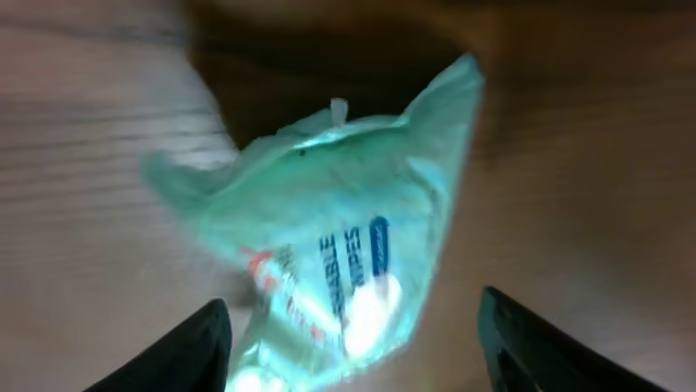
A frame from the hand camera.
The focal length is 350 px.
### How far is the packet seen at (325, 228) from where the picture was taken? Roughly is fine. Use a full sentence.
Measured from the camera, the packet seen at (325, 228) is 8 centimeters away.

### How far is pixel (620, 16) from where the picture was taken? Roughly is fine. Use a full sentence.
Measured from the camera, pixel (620, 16) is 9 centimeters away.

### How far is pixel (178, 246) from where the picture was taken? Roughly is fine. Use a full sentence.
Measured from the camera, pixel (178, 246) is 12 centimeters away.

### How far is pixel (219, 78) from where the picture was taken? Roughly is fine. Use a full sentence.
Measured from the camera, pixel (219, 78) is 9 centimeters away.

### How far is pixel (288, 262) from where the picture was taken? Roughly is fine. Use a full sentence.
Measured from the camera, pixel (288, 262) is 8 centimeters away.

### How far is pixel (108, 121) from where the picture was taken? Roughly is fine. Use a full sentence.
Measured from the camera, pixel (108, 121) is 9 centimeters away.

